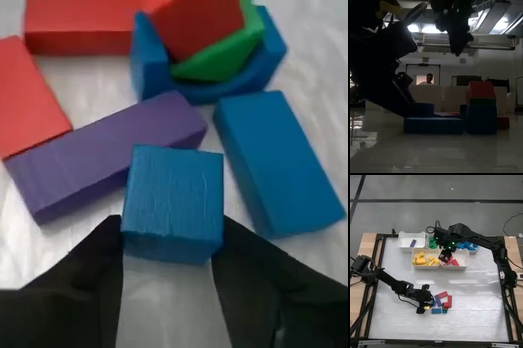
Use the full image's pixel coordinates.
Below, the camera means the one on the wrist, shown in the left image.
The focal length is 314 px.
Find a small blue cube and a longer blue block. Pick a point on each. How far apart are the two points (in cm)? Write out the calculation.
Small blue cube: at (173, 202), depth ≈ 8.8 cm
Longer blue block: at (276, 161), depth ≈ 11.9 cm
Offset in the image plane ≈ 4.6 cm
Depth offset = 11.9 − 8.8 = 3.1 cm
Distance = √(offset in the image plane² + depth offset²) = √(4.6² + 3.1²) = 5.5 cm
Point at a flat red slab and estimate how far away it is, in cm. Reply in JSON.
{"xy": [11, 94], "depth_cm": 12.5}
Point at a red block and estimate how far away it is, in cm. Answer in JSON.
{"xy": [196, 22], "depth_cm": 11.0}
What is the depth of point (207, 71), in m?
0.125
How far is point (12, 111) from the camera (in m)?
0.122
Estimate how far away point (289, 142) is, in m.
0.122
